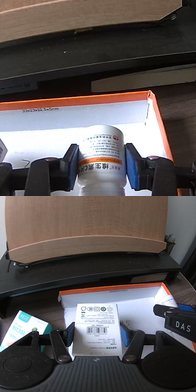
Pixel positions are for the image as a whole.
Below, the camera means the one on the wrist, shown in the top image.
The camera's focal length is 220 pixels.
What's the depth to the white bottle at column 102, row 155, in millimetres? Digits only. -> 122
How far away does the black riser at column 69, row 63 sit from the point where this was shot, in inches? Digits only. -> 8.4
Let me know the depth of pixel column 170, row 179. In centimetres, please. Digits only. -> 7.6
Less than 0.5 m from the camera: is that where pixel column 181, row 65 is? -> Yes
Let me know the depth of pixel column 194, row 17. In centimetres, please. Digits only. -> 26.0
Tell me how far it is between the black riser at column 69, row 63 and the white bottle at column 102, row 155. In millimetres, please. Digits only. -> 117
